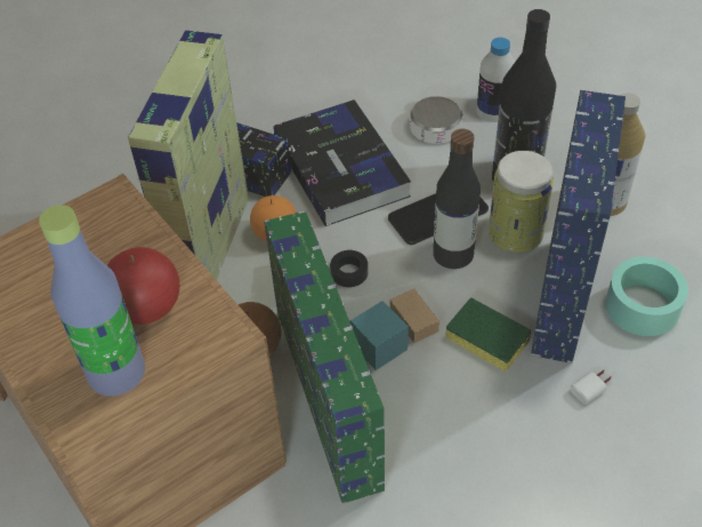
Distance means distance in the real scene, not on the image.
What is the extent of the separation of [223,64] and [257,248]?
0.946 feet

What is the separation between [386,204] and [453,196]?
21.2 centimetres

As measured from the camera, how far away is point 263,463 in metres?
1.18

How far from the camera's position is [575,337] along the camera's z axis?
1260mm

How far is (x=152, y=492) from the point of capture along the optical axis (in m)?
1.06

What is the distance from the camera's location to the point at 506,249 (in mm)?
1426

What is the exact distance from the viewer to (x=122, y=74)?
1.72m

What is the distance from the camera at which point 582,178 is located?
1.12 meters

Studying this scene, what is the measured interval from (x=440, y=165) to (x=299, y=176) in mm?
225

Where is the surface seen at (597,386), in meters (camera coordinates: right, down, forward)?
(0.318, 0.159, 1.260)

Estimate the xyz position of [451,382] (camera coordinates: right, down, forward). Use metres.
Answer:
(0.133, 0.157, 1.291)

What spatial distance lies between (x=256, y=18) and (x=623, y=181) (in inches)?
30.45

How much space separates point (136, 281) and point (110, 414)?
0.439ft

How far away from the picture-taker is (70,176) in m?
1.56

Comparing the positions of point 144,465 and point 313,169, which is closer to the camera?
point 144,465

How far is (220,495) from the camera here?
1161mm

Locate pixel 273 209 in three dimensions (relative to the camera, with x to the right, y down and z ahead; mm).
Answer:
(-113, -78, 1414)

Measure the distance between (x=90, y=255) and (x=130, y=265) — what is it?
0.13 m

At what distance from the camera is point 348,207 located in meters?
1.47
